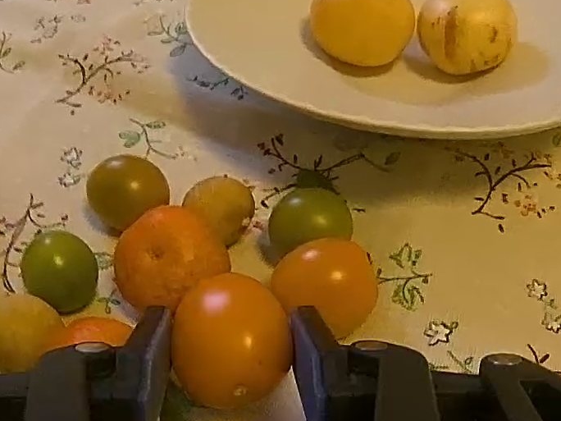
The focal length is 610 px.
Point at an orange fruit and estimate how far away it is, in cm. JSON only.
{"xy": [169, 249], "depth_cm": 18.6}
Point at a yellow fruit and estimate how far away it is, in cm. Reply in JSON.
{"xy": [360, 20], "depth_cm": 27.1}
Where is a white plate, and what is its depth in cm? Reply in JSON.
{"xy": [246, 16], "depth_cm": 29.4}
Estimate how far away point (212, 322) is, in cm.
13.2
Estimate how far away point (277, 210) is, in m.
0.212
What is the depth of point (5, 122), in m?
0.279
